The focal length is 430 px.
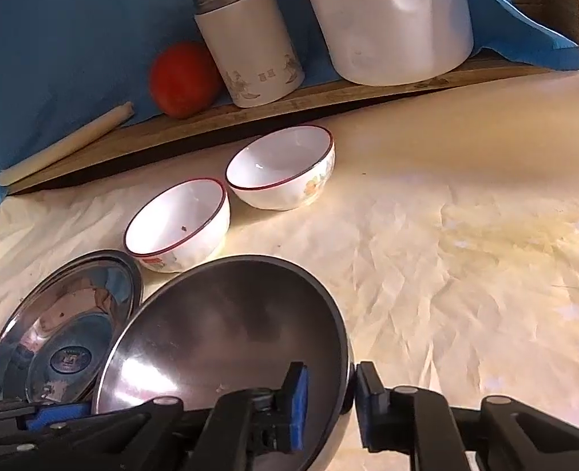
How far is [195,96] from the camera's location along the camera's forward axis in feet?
1.178

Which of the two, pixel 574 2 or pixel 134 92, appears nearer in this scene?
pixel 574 2

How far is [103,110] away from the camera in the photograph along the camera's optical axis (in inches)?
18.14

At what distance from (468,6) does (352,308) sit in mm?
229

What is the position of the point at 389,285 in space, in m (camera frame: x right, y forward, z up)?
(0.056, 0.231, -0.027)

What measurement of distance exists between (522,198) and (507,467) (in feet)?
0.752

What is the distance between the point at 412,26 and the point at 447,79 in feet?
0.189

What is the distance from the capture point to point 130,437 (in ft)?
0.253

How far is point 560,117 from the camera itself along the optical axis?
0.227 metres

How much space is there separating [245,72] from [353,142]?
4.10 inches

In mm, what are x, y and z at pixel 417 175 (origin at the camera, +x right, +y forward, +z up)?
(94, 302, 46)

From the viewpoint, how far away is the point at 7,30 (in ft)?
1.265

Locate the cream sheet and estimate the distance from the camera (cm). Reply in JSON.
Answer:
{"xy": [522, 273], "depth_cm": 20.2}

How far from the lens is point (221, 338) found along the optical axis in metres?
0.190

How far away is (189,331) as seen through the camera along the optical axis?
0.192 meters

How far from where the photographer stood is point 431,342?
193 millimetres

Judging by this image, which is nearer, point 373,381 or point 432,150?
point 373,381

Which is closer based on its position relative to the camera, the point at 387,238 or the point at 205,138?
the point at 387,238
